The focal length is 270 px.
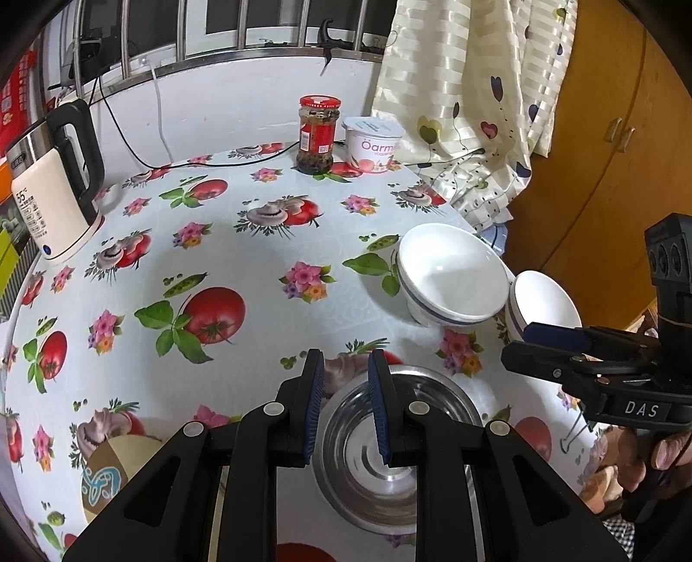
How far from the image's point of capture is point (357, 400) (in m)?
0.18

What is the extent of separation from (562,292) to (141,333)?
0.47 meters

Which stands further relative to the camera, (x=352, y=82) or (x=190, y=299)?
(x=352, y=82)

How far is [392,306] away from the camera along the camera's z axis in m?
0.27

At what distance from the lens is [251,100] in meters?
0.48

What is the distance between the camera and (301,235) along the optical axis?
1.067 ft

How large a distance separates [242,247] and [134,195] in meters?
0.30

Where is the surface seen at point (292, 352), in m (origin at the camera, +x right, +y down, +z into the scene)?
(-0.046, 0.054, 0.230)

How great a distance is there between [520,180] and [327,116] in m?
0.47

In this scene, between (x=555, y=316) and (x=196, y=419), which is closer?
(x=196, y=419)

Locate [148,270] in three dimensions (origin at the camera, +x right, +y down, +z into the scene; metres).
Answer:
(-0.238, -0.025, 0.260)

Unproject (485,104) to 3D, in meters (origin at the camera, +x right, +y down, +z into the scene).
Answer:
(0.350, -0.462, 0.471)

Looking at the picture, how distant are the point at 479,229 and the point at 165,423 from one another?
69.7 cm

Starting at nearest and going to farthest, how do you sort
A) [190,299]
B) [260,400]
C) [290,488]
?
[290,488] → [260,400] → [190,299]

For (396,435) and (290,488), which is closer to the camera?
(396,435)

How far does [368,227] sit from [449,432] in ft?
1.03

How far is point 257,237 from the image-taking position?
313 mm

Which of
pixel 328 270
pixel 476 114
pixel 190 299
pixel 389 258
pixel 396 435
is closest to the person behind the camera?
pixel 396 435

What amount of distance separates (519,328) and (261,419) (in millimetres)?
241

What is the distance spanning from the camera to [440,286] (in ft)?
0.86

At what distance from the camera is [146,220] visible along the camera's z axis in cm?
31.6

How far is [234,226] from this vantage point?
0.32 metres

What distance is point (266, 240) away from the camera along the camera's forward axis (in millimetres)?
312
